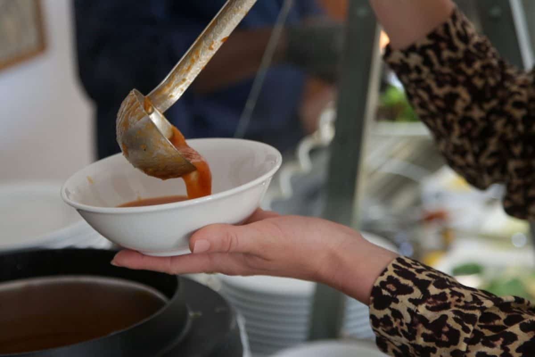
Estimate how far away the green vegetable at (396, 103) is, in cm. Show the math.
Edge pixels: (379, 115), (416, 115)
True span: about 5.0 cm
Span in the image = 416 - 379 = 37 px
Focal length: about 1330 px
Distance = focal length * true span / span in the image = 1330 * 5.0 / 37 = 179.7 cm
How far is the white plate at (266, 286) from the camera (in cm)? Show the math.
Edge pixels: (219, 278), (314, 288)
True span: about 10.8 cm
Span in the image = sqrt((314 - 219)^2 + (288 - 278)^2) = 96 px
Distance = focal length * true span / span in the image = 1330 * 10.8 / 96 = 149.6 cm
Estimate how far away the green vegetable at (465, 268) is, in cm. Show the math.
Edge pixels: (451, 270), (483, 267)
True span: about 4.3 cm
Span in the image = sqrt((483 - 451)^2 + (270 - 267)^2) = 32 px
Distance = focal length * true span / span in the image = 1330 * 4.3 / 32 = 178.7 cm
